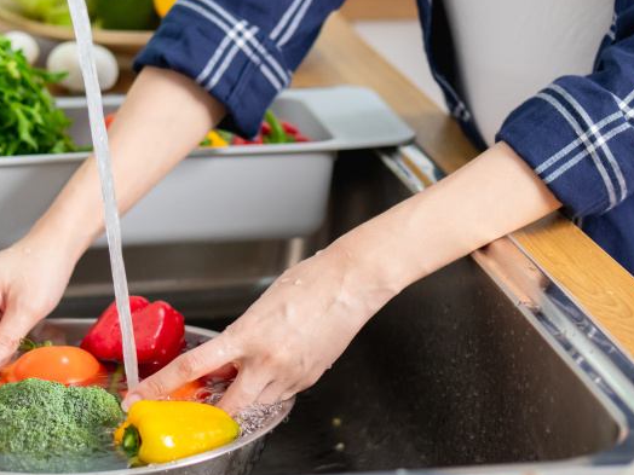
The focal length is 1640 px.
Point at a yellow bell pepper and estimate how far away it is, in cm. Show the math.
Position in the image: (173, 430)
Edge pixels: (114, 434), (236, 426)
Size in pixels = √((236 - 114)² + (434 - 426)²) = 122 px
True size ≈ 7.3 cm
Distance from the camera = focal length · true size / size in pixels = 1640 · 7.3 / 122 = 98.1 cm
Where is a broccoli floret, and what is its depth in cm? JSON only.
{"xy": [42, 418], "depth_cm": 98.5}
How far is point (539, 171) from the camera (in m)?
1.05
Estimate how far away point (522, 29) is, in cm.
122.9
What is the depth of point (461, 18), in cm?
128.2
